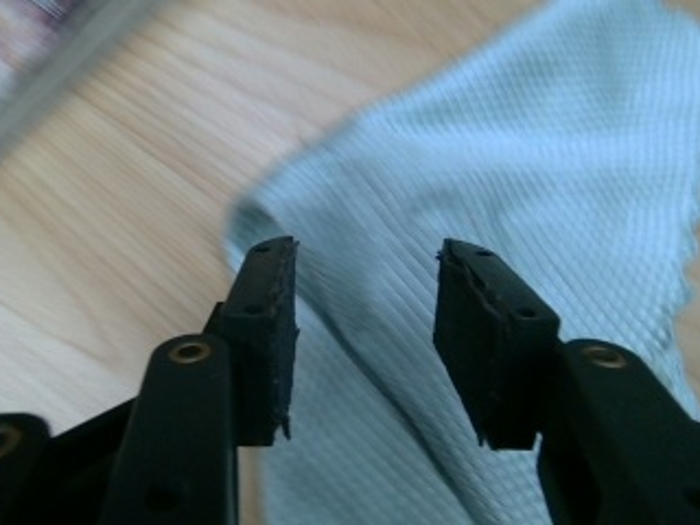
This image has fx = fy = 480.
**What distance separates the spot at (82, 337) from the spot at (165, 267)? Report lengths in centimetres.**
2.7 centimetres.

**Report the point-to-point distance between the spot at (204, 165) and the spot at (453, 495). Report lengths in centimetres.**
10.8 centimetres.

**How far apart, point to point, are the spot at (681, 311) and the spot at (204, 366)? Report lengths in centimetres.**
14.7 centimetres.

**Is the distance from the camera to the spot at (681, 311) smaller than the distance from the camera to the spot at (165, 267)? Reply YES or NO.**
NO.

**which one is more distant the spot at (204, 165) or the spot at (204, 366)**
The spot at (204, 165).

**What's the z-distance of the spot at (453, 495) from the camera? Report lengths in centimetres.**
11.2 centimetres.

